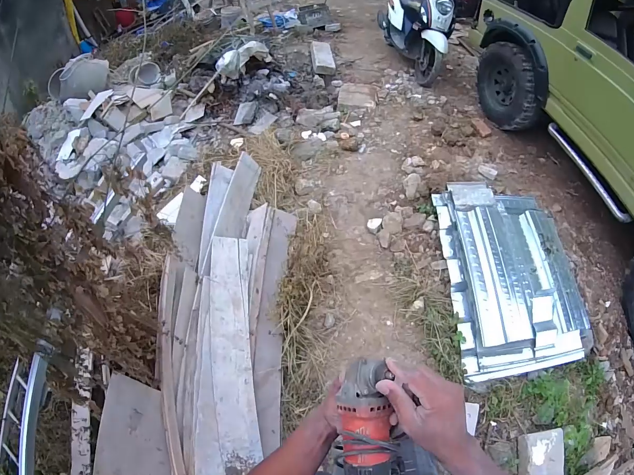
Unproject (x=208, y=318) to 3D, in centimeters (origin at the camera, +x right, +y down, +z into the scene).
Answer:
(-49.0, 34.5, 134.5)

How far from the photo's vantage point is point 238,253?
1528 millimetres

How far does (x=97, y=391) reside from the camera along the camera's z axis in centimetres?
108.7

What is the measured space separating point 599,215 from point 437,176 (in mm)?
1204

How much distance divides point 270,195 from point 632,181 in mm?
2092

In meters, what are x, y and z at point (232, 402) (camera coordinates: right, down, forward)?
(-0.371, 0.665, 1.173)

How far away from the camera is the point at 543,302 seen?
122.0 centimetres

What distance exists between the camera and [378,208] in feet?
5.988

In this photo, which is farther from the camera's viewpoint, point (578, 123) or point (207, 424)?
point (578, 123)

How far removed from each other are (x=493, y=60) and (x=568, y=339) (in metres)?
2.112

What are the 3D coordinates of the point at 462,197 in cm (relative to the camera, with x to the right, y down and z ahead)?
(76.4, -22.7, 157.9)

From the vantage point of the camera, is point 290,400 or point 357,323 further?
point 357,323

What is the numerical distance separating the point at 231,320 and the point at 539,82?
2299mm

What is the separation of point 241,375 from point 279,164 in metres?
1.328

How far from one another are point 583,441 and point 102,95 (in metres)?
3.909

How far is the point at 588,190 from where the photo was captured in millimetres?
1711

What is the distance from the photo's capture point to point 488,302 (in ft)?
4.173

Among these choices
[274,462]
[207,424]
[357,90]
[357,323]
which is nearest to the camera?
[274,462]

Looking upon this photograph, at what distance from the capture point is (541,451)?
0.833m

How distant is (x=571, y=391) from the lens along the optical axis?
105.7 cm

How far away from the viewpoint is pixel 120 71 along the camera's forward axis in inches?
111.77

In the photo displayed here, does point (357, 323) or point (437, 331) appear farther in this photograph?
point (357, 323)

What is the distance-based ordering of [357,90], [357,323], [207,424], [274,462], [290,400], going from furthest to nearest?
1. [357,90]
2. [357,323]
3. [290,400]
4. [207,424]
5. [274,462]
